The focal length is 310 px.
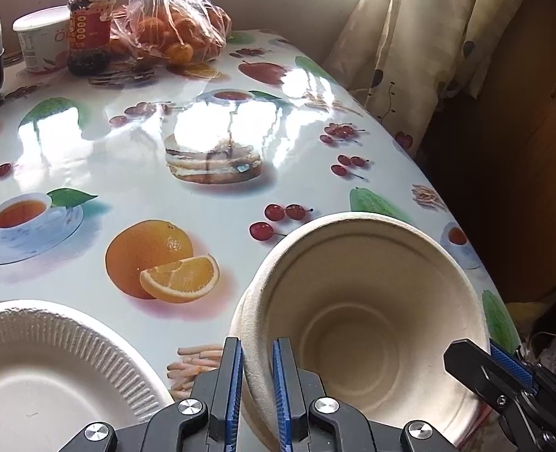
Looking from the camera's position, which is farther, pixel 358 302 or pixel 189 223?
pixel 189 223

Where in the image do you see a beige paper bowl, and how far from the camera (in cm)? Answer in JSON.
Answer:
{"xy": [372, 314], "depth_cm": 17.1}

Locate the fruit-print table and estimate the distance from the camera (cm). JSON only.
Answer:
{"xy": [99, 160], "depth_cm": 23.9}

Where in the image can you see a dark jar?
(92, 26)

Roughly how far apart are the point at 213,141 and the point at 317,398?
27.1cm

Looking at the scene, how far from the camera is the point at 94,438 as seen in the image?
53 millimetres

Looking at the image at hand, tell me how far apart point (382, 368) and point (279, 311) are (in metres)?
0.08

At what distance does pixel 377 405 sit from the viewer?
149mm

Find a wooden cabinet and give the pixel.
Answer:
[555, 110]

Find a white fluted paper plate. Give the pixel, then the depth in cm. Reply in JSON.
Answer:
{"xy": [34, 393], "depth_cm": 11.1}

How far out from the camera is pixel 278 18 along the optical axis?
61.6 cm

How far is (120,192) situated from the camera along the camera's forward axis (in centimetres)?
22.6

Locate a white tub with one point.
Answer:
[39,41]

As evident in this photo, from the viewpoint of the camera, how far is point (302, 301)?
0.504ft

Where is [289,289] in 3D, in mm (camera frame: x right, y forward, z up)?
(6, 144, -30)

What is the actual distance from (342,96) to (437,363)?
432 mm

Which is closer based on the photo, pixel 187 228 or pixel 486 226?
pixel 187 228

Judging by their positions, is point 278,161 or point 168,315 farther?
point 278,161

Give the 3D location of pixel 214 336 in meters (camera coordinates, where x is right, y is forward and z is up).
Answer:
(-0.041, 0.183, -0.070)

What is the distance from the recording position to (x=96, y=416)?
0.385 ft

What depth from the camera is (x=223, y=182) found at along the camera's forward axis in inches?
10.56

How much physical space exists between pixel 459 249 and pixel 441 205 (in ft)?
0.22

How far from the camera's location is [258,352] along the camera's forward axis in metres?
0.11
